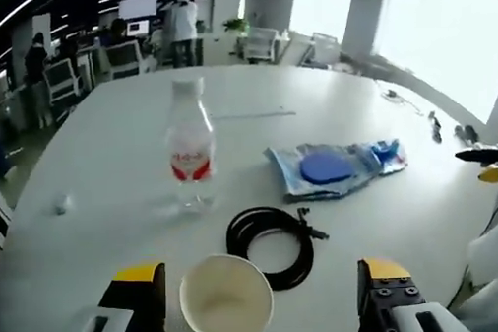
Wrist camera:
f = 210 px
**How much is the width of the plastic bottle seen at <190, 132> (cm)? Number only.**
5.1

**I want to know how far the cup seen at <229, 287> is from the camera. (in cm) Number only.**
16.5

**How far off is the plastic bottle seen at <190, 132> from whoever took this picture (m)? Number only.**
0.204

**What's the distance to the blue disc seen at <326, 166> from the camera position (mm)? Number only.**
367

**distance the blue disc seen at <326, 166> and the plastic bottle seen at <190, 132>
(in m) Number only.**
0.257

